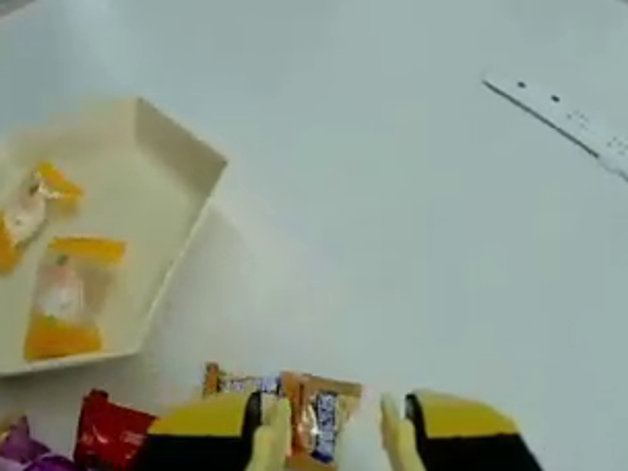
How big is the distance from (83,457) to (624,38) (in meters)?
0.738

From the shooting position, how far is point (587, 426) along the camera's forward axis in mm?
158

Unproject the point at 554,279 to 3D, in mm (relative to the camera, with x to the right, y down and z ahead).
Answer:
(132, 27, 213)

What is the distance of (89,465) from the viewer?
0.144 meters

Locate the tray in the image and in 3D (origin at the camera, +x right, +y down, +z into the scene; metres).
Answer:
(168,158), at (-0.094, -0.048, 0.264)

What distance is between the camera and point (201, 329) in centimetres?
20.1

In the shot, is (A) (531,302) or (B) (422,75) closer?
(A) (531,302)

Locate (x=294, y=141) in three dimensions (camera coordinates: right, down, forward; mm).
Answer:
(-14, -65, 294)

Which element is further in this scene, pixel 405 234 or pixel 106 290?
pixel 405 234

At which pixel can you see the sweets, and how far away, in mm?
(306, 416), 166 mm

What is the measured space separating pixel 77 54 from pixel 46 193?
27.6cm

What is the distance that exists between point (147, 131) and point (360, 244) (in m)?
0.164

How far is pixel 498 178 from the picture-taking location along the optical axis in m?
0.267

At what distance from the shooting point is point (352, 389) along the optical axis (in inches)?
6.96

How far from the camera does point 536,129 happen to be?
0.306 m

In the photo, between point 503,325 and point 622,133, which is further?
point 622,133

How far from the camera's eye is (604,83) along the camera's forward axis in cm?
36.4

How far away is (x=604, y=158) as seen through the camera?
0.924ft

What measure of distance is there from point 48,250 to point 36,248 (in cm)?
3.7
